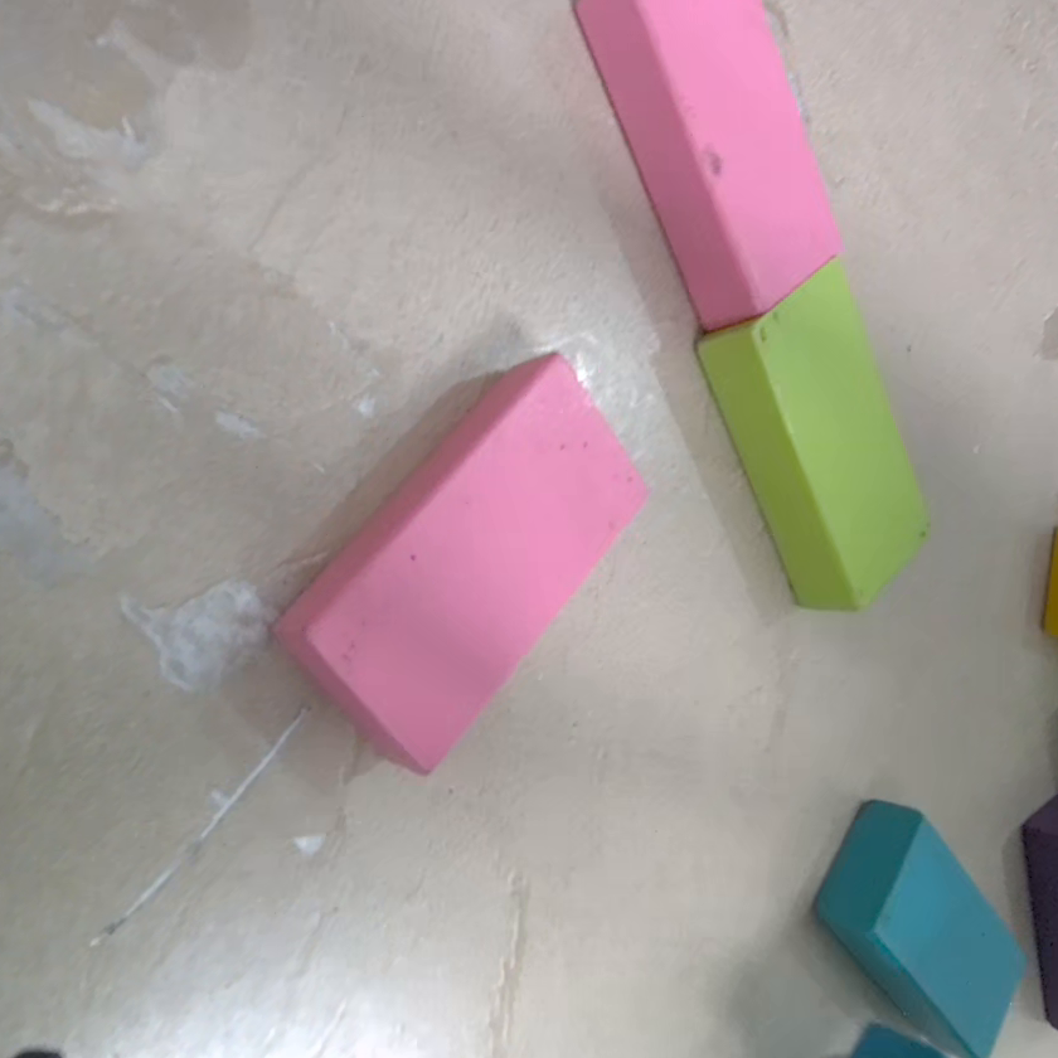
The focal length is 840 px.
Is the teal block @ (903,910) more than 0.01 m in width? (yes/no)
Yes
